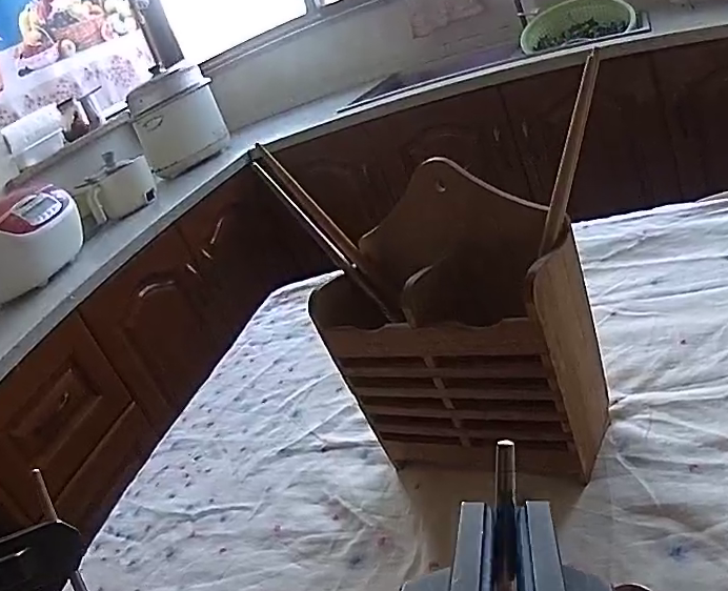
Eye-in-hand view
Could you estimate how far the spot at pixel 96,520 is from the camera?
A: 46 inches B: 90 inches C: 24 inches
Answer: A: 46 inches
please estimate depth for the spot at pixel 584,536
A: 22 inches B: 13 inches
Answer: B: 13 inches
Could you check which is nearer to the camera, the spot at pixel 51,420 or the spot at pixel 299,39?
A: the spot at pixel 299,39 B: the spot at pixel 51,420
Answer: B: the spot at pixel 51,420
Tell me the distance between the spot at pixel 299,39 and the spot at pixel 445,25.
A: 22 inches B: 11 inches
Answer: A: 22 inches
